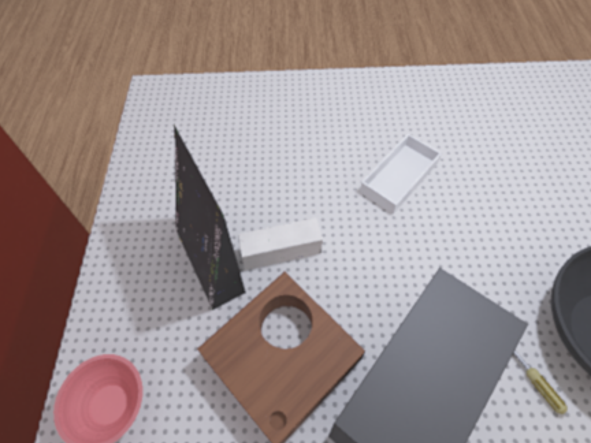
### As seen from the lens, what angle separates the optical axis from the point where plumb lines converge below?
30°.

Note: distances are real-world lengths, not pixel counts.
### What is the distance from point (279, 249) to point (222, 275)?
78mm.

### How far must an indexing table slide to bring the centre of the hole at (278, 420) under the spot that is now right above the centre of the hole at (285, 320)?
87mm.

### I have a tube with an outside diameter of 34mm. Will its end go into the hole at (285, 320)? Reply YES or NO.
YES.

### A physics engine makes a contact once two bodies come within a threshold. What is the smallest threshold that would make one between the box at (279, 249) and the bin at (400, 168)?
80mm.

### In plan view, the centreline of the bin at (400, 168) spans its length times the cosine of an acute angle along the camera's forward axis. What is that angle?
43°.

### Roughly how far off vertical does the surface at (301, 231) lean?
90°.

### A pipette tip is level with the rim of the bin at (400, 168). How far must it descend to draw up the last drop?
21mm.

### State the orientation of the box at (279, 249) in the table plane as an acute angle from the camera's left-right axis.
13°.

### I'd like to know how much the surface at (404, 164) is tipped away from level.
0°.

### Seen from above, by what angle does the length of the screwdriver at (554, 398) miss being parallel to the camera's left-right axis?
60°.

